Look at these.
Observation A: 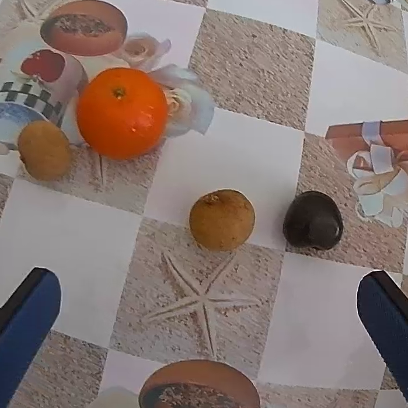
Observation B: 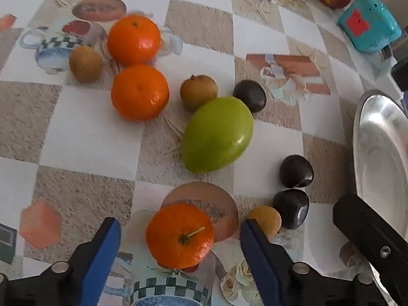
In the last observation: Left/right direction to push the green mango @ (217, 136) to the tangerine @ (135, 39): left.
